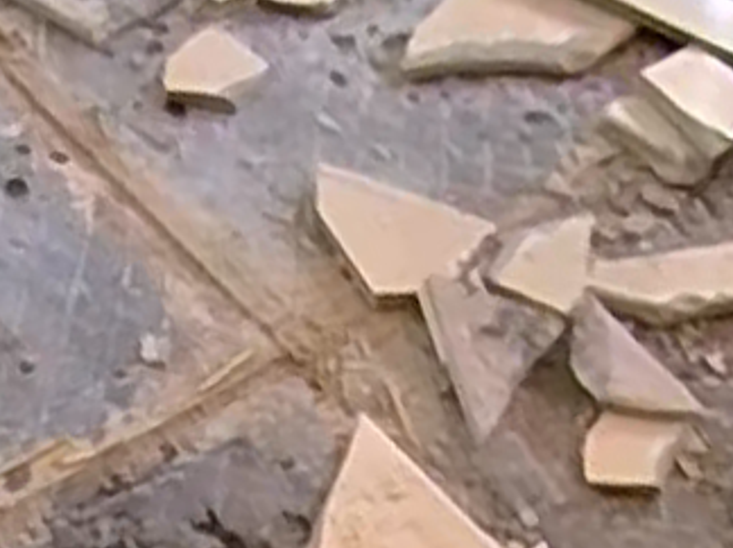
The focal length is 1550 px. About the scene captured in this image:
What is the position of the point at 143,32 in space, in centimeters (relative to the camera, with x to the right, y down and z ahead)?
(-12.3, -13.3, 86.2)

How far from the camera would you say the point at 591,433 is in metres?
0.71

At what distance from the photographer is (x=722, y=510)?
696 mm

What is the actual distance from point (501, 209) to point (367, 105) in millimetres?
101

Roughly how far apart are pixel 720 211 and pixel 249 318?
263 millimetres

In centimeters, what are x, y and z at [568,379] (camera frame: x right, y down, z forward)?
(9.4, 4.9, 72.6)

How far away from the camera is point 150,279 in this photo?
75.0 centimetres

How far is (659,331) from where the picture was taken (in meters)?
0.76

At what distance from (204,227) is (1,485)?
0.608 ft

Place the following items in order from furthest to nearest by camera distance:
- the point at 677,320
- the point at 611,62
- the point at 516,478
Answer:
1. the point at 611,62
2. the point at 677,320
3. the point at 516,478

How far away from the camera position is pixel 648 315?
762 millimetres

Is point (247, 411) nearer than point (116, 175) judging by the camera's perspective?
Yes

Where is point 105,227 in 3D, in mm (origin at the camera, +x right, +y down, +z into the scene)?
(-130, -23, 766)

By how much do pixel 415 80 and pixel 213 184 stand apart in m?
0.14

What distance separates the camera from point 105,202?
778 mm

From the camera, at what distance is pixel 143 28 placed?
0.86 metres

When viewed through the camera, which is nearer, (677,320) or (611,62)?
(677,320)

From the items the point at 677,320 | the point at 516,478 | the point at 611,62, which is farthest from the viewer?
the point at 611,62

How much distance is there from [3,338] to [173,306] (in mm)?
83

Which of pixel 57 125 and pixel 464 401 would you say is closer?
pixel 464 401

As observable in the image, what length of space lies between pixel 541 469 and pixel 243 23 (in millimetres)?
327

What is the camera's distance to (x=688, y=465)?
2.322 feet

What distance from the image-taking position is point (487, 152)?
83.9 centimetres
